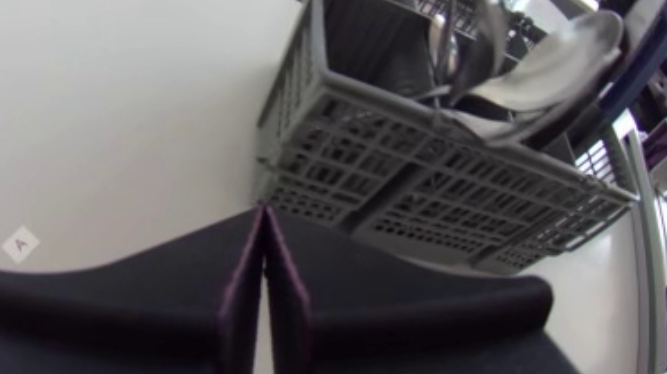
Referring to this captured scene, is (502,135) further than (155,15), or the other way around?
(155,15)

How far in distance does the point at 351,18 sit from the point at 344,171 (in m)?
0.104

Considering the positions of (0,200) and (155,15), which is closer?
(0,200)

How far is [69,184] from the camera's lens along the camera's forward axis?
0.631 ft

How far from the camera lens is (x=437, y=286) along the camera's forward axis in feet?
0.180

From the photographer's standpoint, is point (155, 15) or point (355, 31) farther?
point (155, 15)

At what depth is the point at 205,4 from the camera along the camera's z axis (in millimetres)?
312

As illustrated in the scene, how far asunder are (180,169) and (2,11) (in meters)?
0.204

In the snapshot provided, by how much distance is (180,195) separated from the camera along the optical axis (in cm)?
22.1

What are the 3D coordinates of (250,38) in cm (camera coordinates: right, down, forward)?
(-6.6, -12.0, 31.1)

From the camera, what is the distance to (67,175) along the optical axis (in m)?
0.194

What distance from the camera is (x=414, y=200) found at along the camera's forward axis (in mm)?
215

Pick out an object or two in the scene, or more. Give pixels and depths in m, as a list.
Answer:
- basket [426, 182]: 0.203 m

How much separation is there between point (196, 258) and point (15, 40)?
0.904 feet

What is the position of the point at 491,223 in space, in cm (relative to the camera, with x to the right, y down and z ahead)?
(9.7, 2.5, 23.6)

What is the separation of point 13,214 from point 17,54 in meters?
0.126

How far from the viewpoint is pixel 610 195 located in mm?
216

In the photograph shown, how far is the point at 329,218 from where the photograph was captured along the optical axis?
0.233 m
